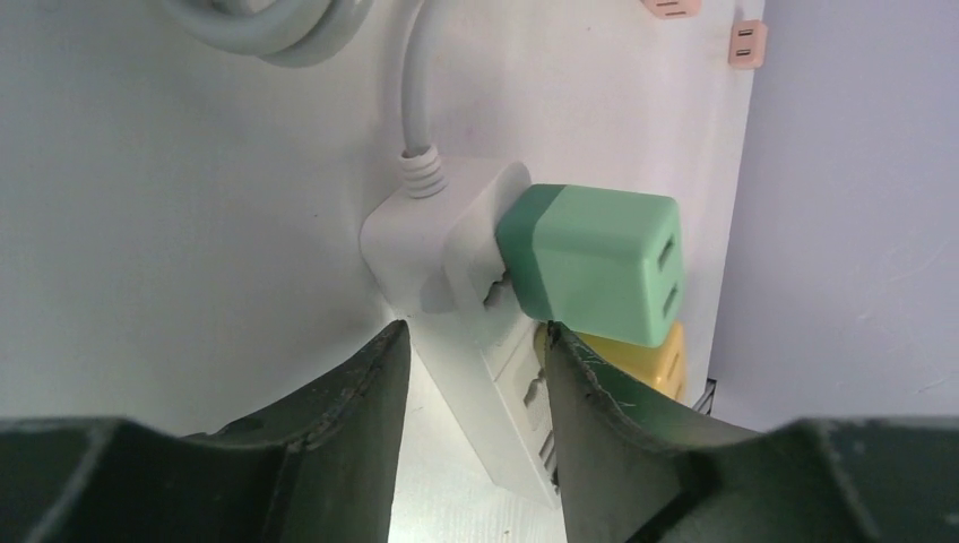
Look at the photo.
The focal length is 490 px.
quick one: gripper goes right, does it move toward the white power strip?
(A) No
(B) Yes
(A) No
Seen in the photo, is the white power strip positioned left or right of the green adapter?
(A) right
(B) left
(B) left
